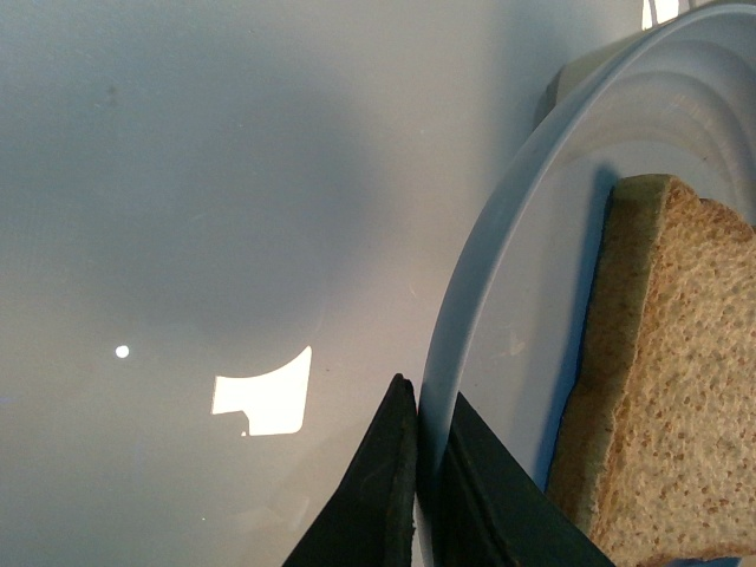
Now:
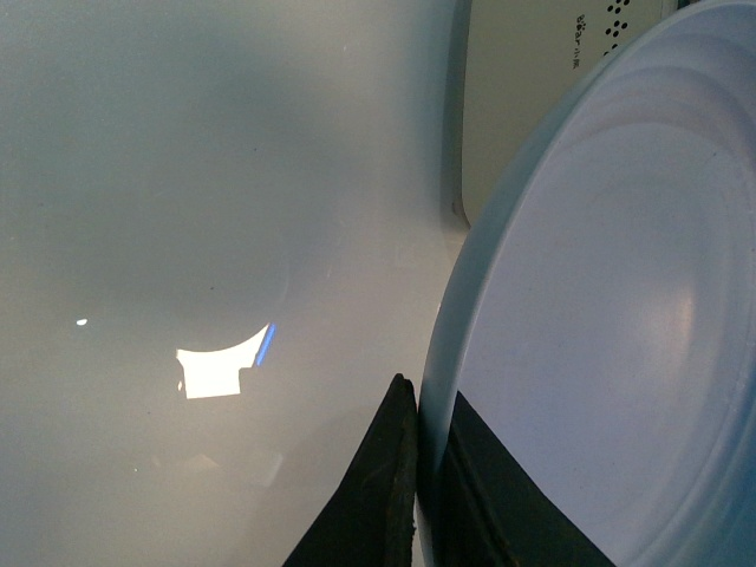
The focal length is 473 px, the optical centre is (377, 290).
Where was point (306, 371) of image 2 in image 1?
hidden
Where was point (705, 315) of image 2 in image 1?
out of view
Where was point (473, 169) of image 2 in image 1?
hidden
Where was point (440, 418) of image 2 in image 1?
on the gripper
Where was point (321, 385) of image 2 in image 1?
hidden
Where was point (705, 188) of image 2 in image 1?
out of view
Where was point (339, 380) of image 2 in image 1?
hidden
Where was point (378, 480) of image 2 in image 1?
on the gripper
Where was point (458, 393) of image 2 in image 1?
on the gripper
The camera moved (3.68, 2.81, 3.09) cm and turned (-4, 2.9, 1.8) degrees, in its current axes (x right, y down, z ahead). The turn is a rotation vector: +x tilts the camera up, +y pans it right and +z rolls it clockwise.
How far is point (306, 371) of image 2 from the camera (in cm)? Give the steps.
Match in image 1: hidden, so can't triangulate
Estimated depth: about 33.4 cm
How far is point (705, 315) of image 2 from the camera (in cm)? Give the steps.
Match in image 1: out of view, so can't triangulate
Estimated depth: about 17.3 cm
